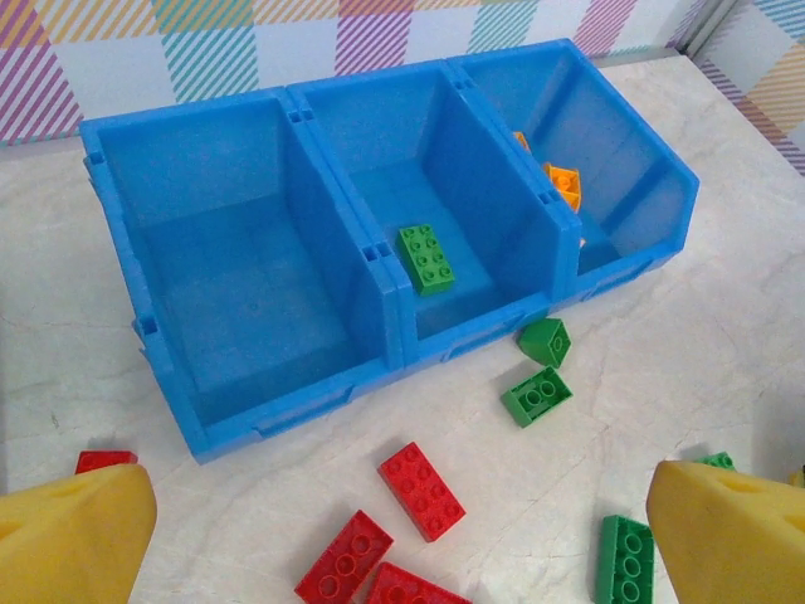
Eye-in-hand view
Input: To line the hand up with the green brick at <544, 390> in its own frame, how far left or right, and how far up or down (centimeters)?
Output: Move the gripper 12.7 cm to the right and 17.9 cm down.
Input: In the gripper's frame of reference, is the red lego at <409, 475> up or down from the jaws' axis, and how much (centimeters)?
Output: In gripper coordinates, the vertical correction needed to align with the red lego at <409, 475> is 19.7 cm down.
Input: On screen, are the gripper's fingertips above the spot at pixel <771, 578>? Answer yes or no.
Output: Yes.
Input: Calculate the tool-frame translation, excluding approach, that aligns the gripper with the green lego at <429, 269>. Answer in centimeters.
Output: The in-plane displacement from the gripper axis to the green lego at <429, 269> amounts to 3.1 cm to the right and 9.4 cm down.
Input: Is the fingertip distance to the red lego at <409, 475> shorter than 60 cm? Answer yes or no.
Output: yes
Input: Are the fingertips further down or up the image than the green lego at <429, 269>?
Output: In the image, the fingertips appear further down.
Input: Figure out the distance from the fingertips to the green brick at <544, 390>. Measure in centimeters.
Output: 35.4 cm from the fingertips.
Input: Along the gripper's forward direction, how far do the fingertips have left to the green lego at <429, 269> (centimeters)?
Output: Approx. 34.2 cm.
